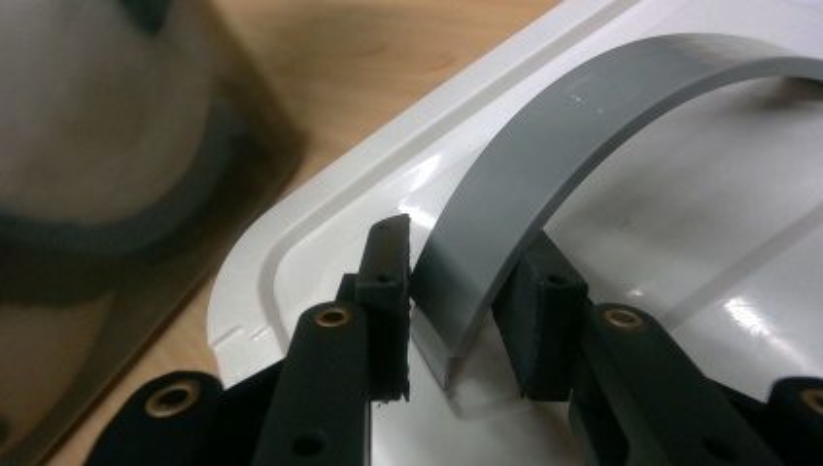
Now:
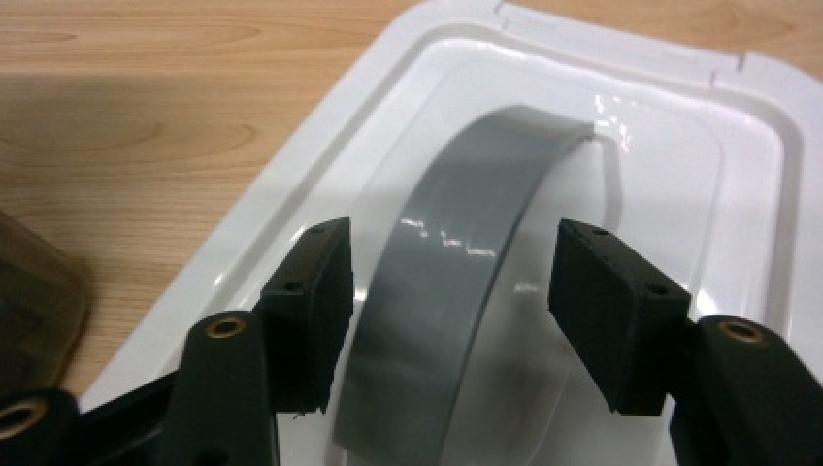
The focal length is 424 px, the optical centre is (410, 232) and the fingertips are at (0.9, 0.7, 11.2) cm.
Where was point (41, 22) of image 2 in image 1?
out of view
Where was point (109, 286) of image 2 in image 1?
[315, 153]
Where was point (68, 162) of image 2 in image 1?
[320, 63]
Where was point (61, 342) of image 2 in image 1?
[275, 178]
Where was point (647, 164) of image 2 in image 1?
out of view
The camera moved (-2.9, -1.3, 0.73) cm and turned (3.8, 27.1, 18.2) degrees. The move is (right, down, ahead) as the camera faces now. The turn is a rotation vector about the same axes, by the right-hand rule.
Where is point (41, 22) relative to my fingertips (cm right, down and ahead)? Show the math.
In image 1: out of view, so can't triangulate
Depth by eye: about 21.9 cm
Right of the camera: about -19.2 cm
Down from the camera: about -11.0 cm
From the fingertips = (right, down, depth) - fingertips = (-19.2, -11.0, 21.9) - (0.9, 0.7, 11.2) = (-20.1, -11.7, 10.7) cm
If I closed now, would that point be between the fingertips? no
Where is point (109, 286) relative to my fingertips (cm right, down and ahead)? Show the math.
In image 1: (315, 153)
Lens distortion: small
Corrected for the turn = (315, 153) rotated by (-3.8, -27.1, -18.2) degrees = (40, 244)
Parallax in x = 40 - 109 = -69 px
Pixels from centre = 40 - 410 = -370 px
Depth = (focal length * move right - pixels from centre * move ahead) / parallax = (424 * (-2.9) - (-370) * 0.73) / (-69) = (-1229.6 - (-270.1)) / (-69) = -959.5 / (-69) = 13.9 cm
Right of the camera = (x - centre x) * depth / focal length = (109 - 410) * 13.9 / 424 = -9.9 cm
Down from the camera = (y - centre y) * depth / focal length = (286 - 232) * 13.9 / 424 = 1.8 cm
From the fingertips = (right, down, depth) - fingertips = (-9.9, 1.8, 13.9) - (0.9, 0.7, 11.2) = (-10.8, 1.1, 2.7) cm
If I closed now, would that point be between the fingertips? no
